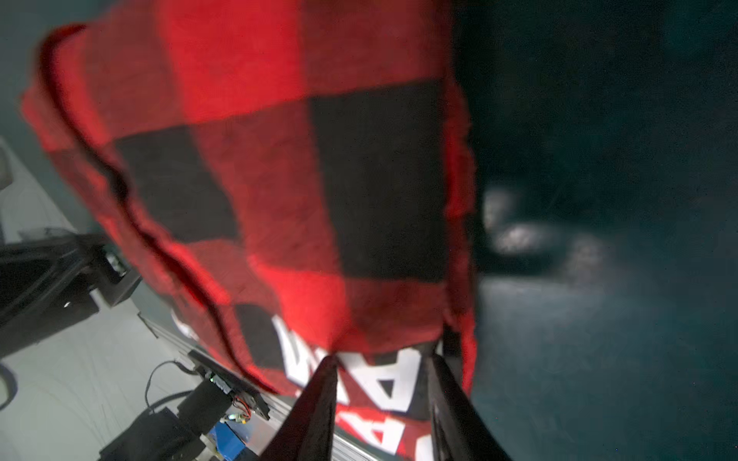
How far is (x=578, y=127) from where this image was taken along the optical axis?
69 mm

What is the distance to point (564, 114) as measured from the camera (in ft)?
0.23

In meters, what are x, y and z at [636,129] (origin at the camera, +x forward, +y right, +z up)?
(0.064, 0.065, 0.022)

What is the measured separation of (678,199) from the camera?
6.6cm

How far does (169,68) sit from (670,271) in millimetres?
143

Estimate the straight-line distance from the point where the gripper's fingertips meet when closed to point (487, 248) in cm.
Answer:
6.1

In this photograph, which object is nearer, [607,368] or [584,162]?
[584,162]

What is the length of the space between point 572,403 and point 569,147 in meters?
0.11

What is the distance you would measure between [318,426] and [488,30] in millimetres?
118

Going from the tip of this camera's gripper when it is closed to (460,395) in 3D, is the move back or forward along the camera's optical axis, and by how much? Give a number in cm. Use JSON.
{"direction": "back", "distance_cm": 2.5}

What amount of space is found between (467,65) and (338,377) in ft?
0.37

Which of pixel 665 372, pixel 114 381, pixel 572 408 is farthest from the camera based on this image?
pixel 114 381

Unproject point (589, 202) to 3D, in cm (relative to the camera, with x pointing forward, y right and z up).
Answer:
(7.6, 6.3, 0.6)

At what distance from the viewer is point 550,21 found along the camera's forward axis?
6.2cm

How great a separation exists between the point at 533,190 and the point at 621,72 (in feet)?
0.11

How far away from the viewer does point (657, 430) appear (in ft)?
0.33

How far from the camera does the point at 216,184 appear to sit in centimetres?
7.4

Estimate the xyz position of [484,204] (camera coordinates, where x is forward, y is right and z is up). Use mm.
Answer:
(91, 39, 6)

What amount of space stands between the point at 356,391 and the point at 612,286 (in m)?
0.10

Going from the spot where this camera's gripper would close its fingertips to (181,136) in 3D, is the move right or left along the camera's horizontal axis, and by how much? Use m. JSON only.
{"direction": "left", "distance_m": 0.050}

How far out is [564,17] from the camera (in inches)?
2.40

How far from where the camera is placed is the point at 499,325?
11.3cm

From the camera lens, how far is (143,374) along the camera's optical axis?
58.2 cm

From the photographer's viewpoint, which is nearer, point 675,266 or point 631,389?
point 675,266

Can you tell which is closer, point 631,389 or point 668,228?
point 668,228

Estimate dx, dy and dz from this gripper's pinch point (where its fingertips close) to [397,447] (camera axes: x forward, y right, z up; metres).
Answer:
(0.029, 0.012, -0.049)

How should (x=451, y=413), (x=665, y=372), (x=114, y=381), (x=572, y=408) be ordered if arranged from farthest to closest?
(x=114, y=381) → (x=572, y=408) → (x=665, y=372) → (x=451, y=413)
